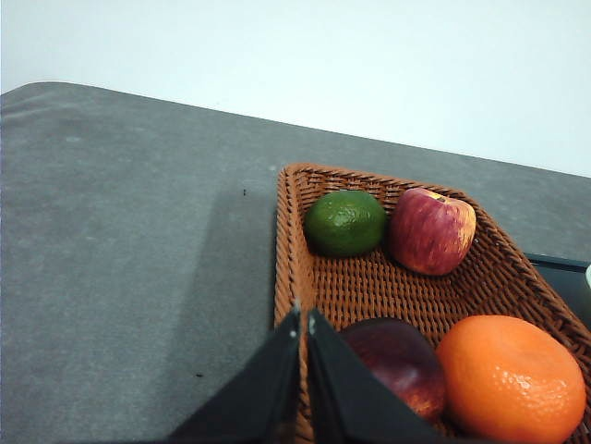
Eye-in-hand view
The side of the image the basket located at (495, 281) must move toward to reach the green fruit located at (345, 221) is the left.
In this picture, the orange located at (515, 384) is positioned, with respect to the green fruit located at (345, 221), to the right.
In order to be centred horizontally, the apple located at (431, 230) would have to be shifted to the left.
